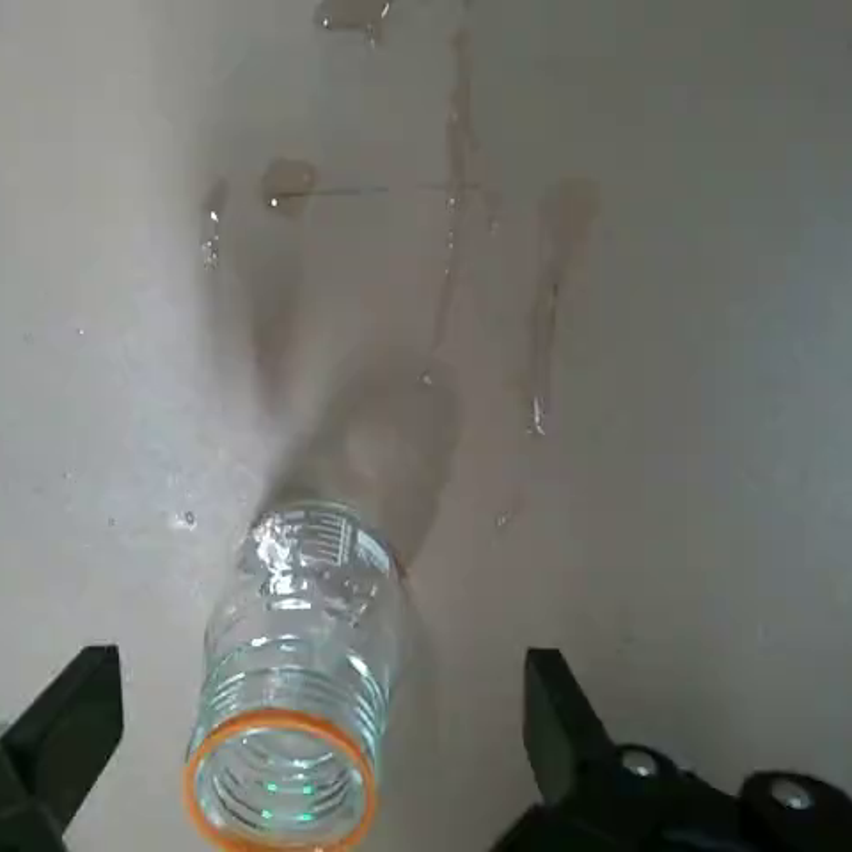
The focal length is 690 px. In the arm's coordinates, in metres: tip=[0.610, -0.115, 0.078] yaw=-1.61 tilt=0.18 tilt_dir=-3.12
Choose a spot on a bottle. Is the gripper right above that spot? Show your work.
Bottle: pixel (299, 710)
Going straight down, the gripper lands at: (339, 519)
Gap right in the picture ≈ -0.006 m
Gap up in the picture ≈ -0.007 m
Picture right, in the arm's axes = (cos(yaw), sin(yaw)) = (cos(-1.61), sin(-1.61)) = (-0.039, -0.999)
Picture up, in the arm's axes = (-sin(yaw), cos(yaw)) = (0.999, -0.039)
Move = gap right · picture right + gap up · picture up = -0.006 · (-0.039, -0.999) + (-0.007) · (0.999, -0.039) = (-0.007, 0.006) m
New position = tip + move = (0.610, -0.115) + (-0.007, 0.006) = (0.603, -0.109) m
Length of the move = √((-0.007)² + 0.006²) = 0.009 m
Lined up (within 0.02 m)? 0.009 < 0.02, so yes
